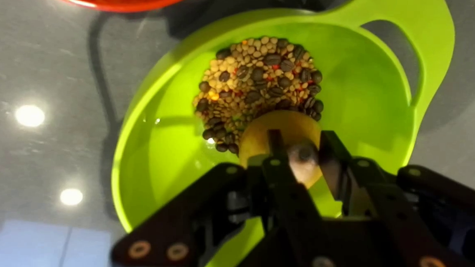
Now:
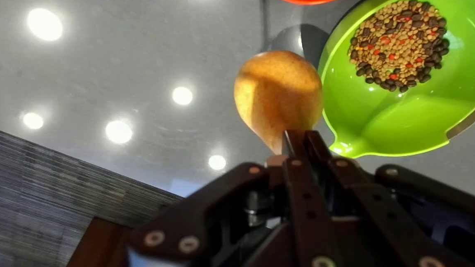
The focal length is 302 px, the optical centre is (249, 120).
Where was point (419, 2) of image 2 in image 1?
[291, 43]
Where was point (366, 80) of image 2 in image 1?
[217, 147]
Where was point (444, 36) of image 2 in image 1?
[317, 95]
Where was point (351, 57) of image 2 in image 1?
[198, 108]
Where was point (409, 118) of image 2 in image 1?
hidden
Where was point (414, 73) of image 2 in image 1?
hidden
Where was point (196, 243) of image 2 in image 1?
on the gripper
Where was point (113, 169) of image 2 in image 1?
out of view
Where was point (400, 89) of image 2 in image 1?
hidden
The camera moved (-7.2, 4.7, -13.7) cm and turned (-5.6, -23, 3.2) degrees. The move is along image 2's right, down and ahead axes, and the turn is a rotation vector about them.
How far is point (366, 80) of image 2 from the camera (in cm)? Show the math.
Same point in image 1: (217, 147)
Lens distortion: small
Without the rotation = (217, 147) rotated by (5.6, 23, -3.2) degrees = (342, 116)
Parallax in y = 116 − 80 = 36 px
Pixels from centre = 116 − 120 = -4 px
Depth = (focal length × move down − pixels from centre × move ahead) / parallax = (302 × 4.7 − (-4) × (-13.7)) / 36 = (1419.4 − 54.8) / 36 = 1364.6 / 36 = 37.9 cm
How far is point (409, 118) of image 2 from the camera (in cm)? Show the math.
Same point in image 1: hidden, so can't triangulate
Depth by eye ≈ 38.0 cm
